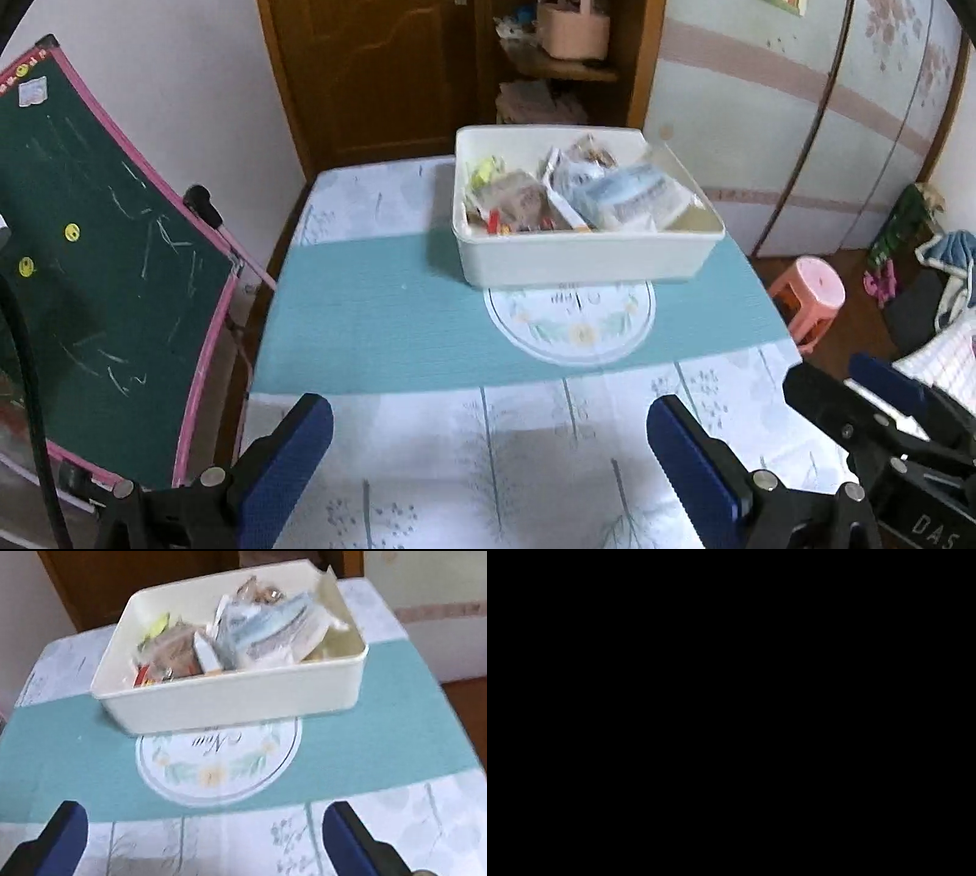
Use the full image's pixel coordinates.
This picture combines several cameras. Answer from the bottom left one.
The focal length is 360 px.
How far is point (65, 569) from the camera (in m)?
1.591
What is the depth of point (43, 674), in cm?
63.3
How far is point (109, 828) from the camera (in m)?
0.373
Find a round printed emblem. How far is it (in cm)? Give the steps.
Pixel: (217, 759)
Edges: (140, 776), (294, 758)
Span in pixels = √((294 − 140)² + (776 − 758)²) = 155 px
Actual span ≈ 17.6 cm
Distance from the camera = focal length × actual span / span in pixels = 360 × 17.6 / 155 = 40.9 cm
